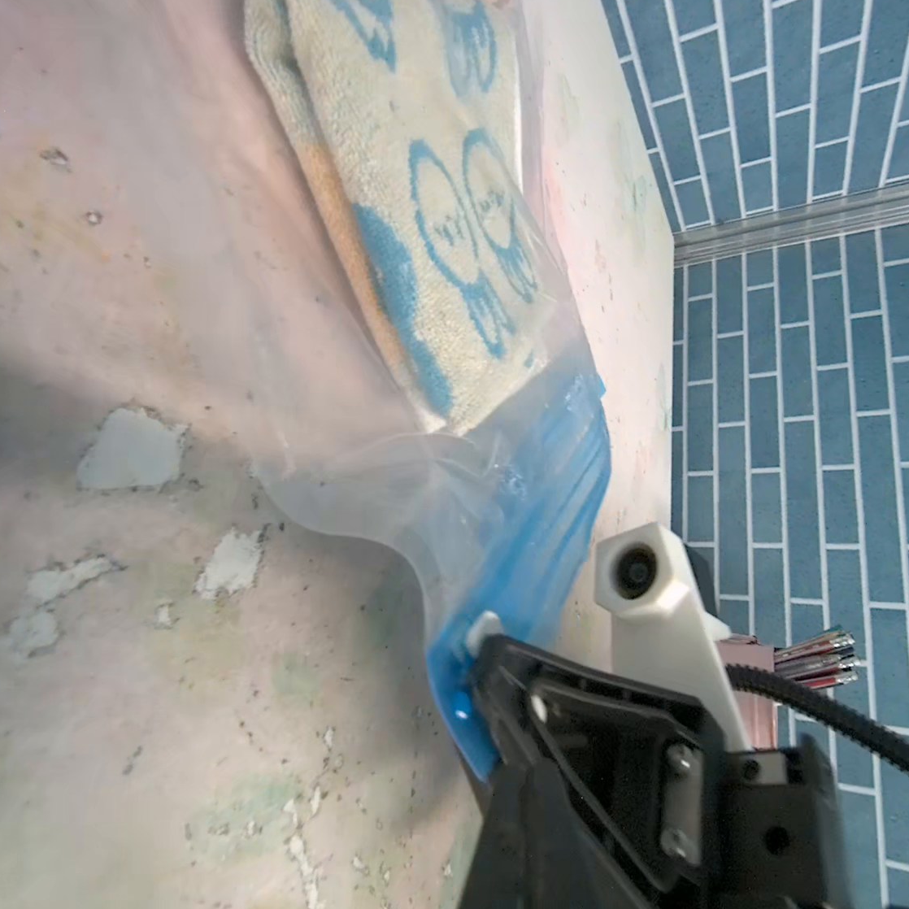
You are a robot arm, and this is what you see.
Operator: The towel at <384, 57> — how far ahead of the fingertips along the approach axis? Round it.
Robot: Something like 15 cm.
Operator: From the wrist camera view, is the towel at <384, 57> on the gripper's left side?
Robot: yes
